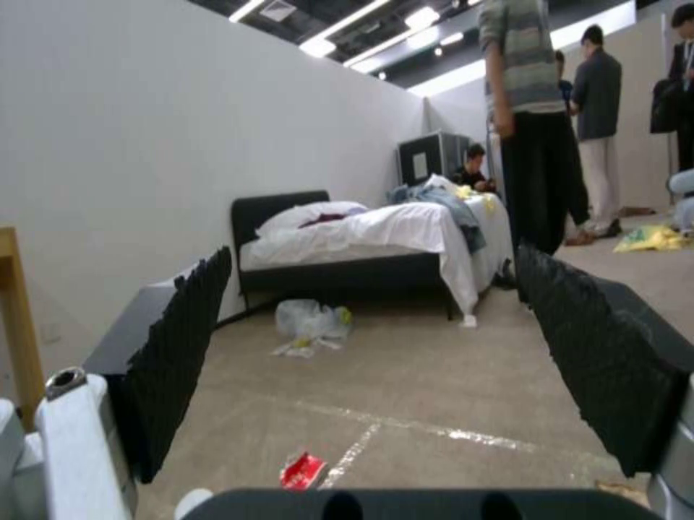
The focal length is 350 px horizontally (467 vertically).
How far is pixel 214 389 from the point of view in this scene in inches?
72.21

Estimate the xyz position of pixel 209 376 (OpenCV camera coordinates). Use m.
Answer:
(-0.794, 0.504, 2.019)

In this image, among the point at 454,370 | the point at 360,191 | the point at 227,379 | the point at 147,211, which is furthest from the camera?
the point at 360,191

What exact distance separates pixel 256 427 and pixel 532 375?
1.10 meters

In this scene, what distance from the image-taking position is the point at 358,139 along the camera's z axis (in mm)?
4875

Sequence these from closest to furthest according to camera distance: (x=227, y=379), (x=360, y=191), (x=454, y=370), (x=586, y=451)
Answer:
(x=586, y=451)
(x=454, y=370)
(x=227, y=379)
(x=360, y=191)

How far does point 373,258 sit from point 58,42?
2287 millimetres

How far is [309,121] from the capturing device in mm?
4098

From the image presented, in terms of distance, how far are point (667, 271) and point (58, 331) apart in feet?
12.29

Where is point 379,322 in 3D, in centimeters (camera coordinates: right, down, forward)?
(21.8, 31.2, 235.3)

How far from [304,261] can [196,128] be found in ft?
4.17

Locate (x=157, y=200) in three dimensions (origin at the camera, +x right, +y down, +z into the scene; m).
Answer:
(-1.436, -0.341, 2.657)

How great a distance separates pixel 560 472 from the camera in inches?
35.60

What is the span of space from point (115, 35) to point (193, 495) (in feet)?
8.46

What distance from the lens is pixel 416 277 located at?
2.25 metres

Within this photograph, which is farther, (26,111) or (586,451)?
(26,111)

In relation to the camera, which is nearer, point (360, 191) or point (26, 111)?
point (26, 111)

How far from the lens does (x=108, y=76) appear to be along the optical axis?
2454mm

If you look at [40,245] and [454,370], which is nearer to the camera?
[454,370]

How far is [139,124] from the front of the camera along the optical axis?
2598 millimetres

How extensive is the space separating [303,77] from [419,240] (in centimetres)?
261.5

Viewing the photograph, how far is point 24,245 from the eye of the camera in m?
2.03

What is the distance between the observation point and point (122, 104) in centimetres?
251.6
